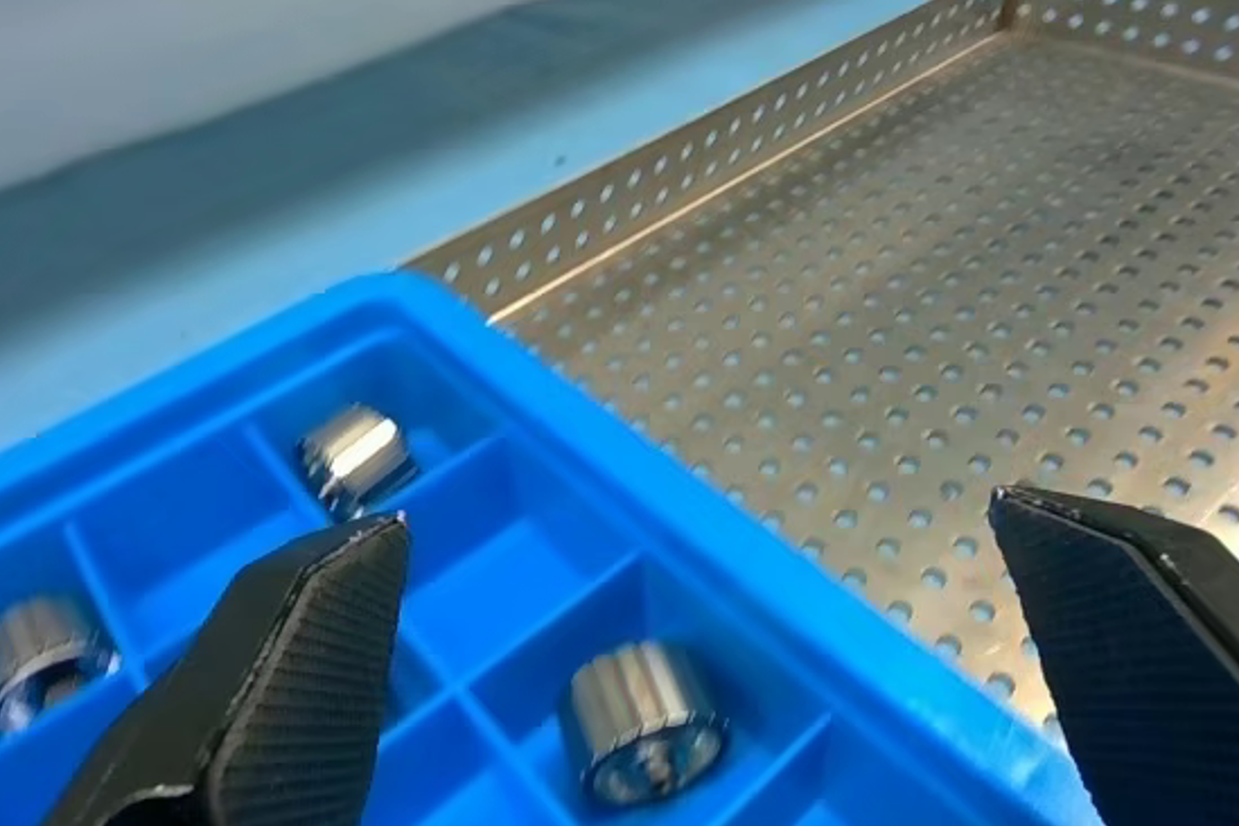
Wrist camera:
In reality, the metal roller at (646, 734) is 3.3 centimetres wide.
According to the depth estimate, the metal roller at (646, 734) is 17.9 centimetres from the camera.
